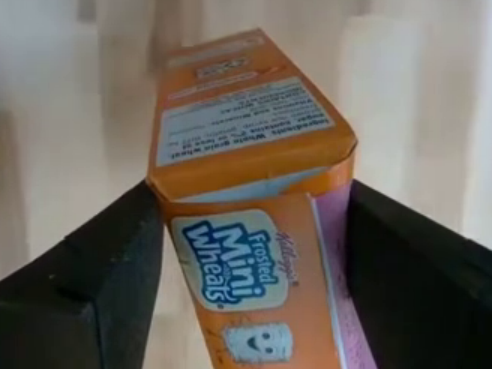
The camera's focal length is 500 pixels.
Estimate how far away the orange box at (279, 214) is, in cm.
9.2
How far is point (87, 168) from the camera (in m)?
0.269
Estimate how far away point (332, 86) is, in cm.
28.1
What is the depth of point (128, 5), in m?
0.254
